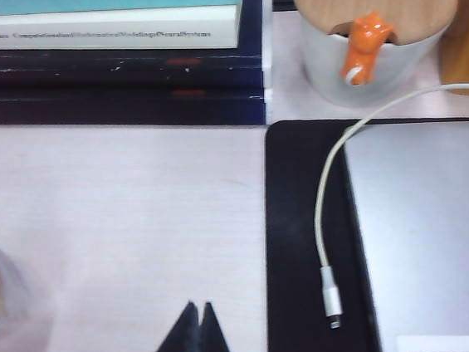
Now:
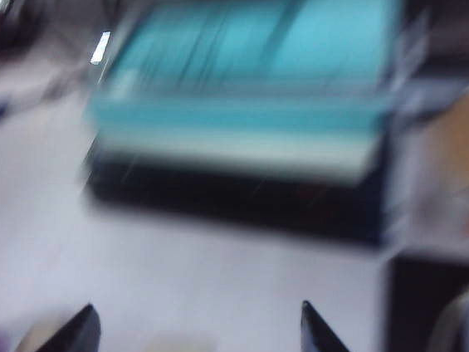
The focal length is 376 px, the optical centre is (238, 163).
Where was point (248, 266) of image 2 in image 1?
[124, 156]
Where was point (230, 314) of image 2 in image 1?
[106, 206]
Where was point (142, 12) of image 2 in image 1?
out of view
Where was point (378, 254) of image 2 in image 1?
[258, 126]
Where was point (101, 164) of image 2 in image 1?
out of view
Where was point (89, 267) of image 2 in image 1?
out of view
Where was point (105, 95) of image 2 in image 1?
out of view
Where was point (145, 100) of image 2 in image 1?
out of view
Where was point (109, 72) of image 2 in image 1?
out of view
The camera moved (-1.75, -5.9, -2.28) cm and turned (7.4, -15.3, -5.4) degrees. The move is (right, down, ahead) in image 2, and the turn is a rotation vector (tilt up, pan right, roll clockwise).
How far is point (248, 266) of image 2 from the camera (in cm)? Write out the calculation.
In image 1: (124, 156)
Lens distortion: small
Without the rotation = (124, 156) rotated by (-7.4, 15.3, 5.4) degrees = (226, 199)
Parallax in y = 199 - 266 = -67 px
Pixels from centre = 199 - 163 = 36 px
Depth = (focal length · move down - pixels from centre · move ahead) / parallax = (376 · (-5.9) - 36 · (-2.28)) / (-67) = (-2218.4 - (-82.08)) / (-67) = -2136.32 / (-67) = 31.9 cm
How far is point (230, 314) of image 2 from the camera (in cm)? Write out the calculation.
In image 1: (106, 206)
Lens distortion: small
Without the rotation = (106, 206) rotated by (-7.4, 15.3, 5.4) degrees = (204, 245)
Parallax in y = 245 - 314 = -69 px
Pixels from centre = 245 - 163 = 82 px
Depth = (focal length · move down - pixels from centre · move ahead) / parallax = (376 · (-5.9) - 82 · (-2.28)) / (-69) = (-2218.4 - (-186.96)) / (-69) = -2031.44 / (-69) = 29.4 cm
